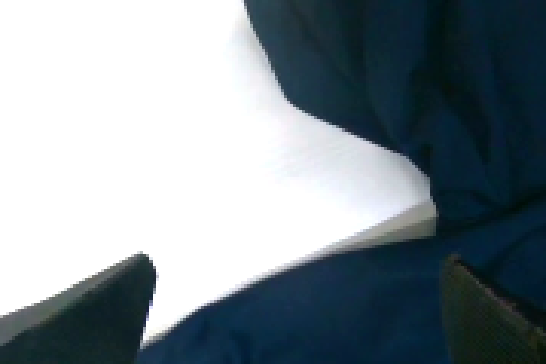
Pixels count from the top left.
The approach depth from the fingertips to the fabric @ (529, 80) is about 11 centimeters.
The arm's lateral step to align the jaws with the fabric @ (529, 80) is 10 centimeters right.
